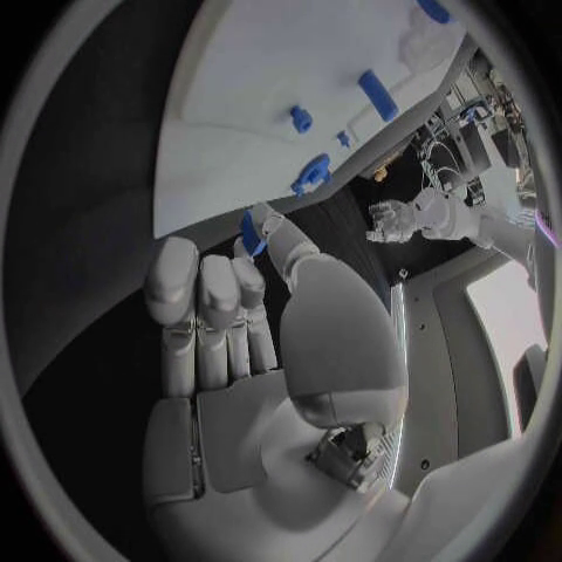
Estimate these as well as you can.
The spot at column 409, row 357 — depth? It's roughly 1.37m from the lens.
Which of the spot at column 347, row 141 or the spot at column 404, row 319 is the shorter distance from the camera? Going with the spot at column 347, row 141.
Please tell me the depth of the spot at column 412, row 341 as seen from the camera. Close to 1.47m.
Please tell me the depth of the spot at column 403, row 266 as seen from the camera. 2.31m, roughly.
